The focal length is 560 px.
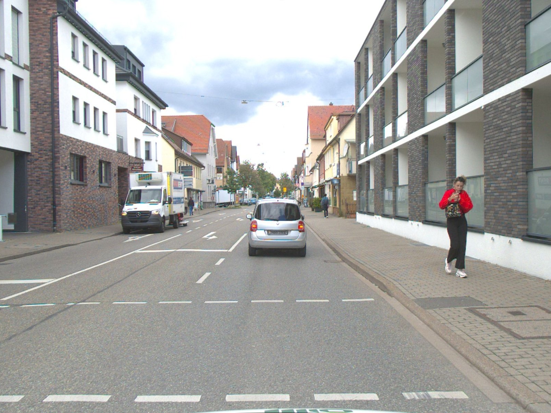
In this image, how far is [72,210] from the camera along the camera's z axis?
2695 cm

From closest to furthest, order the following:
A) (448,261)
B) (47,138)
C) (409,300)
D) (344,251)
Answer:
(409,300)
(448,261)
(344,251)
(47,138)

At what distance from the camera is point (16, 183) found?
997 inches

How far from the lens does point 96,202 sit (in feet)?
100

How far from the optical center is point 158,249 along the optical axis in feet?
58.5

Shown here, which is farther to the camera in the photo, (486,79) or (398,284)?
(486,79)

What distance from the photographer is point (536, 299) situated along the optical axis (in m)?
7.69

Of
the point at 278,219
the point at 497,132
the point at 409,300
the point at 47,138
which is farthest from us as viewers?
the point at 47,138

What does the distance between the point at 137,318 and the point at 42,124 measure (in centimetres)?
2106

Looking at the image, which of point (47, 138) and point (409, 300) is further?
point (47, 138)

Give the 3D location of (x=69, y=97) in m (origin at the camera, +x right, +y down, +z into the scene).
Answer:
(-9.96, -5.01, 26.91)

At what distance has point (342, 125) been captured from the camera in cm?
4584

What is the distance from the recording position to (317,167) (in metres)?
68.7

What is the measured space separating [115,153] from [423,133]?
2232cm

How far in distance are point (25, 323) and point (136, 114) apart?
35.8m

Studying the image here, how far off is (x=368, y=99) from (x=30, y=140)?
54.3 feet

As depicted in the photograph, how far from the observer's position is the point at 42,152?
84.2 feet

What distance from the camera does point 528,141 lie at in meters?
10.3

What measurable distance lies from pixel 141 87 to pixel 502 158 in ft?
109

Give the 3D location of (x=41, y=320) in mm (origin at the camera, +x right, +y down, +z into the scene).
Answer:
(-3041, 1409, 7247)

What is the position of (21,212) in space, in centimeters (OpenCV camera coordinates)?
(-1156, 25, 2538)

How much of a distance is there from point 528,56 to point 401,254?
565 centimetres
